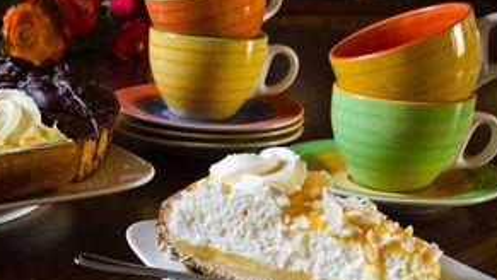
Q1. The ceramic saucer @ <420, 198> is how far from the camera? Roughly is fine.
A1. 71 cm

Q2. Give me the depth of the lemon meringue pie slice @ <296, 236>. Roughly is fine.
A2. 59 cm

